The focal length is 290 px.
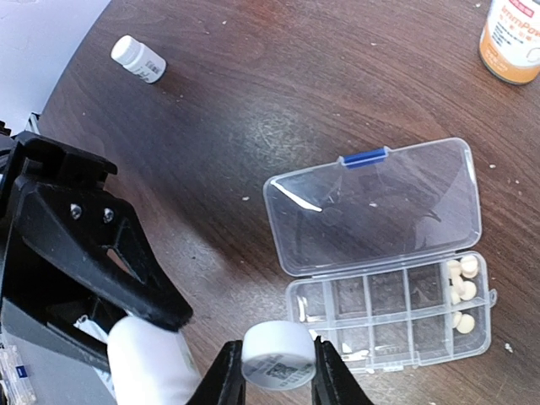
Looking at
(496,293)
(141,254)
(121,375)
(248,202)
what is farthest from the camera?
(248,202)

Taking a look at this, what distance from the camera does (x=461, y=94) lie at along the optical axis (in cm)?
16.7

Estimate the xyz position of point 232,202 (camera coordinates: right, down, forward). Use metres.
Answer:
(-0.032, 0.001, 0.222)

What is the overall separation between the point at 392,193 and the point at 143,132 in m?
0.249

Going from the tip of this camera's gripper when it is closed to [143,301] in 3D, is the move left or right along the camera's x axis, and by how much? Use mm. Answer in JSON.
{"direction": "left", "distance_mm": 47}

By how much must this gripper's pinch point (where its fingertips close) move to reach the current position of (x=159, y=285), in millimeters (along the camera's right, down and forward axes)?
(-48, -20, 14)

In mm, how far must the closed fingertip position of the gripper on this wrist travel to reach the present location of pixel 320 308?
97

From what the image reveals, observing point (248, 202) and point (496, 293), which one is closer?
point (496, 293)

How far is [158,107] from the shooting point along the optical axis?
275 millimetres

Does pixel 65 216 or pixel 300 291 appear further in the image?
pixel 300 291

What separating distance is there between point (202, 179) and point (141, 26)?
280mm

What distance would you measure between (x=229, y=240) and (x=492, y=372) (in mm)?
220

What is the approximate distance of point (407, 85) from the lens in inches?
7.22

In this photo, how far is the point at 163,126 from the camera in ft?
0.872

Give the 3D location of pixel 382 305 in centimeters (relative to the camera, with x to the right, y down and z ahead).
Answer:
(7.0, 6.8, 16.8)

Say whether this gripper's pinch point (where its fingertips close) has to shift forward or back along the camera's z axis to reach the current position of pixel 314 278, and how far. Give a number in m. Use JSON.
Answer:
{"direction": "forward", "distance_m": 0.096}

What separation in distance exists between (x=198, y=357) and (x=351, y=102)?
0.783 ft

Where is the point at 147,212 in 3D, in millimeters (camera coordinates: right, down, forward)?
(-121, 11, 256)

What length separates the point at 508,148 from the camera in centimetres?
15.0

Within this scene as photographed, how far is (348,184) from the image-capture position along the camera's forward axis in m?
0.190

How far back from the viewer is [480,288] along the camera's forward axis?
5.59 inches

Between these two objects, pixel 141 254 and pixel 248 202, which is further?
pixel 248 202

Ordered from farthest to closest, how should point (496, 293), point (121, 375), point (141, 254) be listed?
point (496, 293) > point (141, 254) > point (121, 375)

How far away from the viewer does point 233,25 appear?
10.10 inches

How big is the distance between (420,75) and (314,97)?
0.278ft

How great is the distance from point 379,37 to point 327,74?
5.6 cm

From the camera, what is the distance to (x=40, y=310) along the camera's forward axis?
89 millimetres
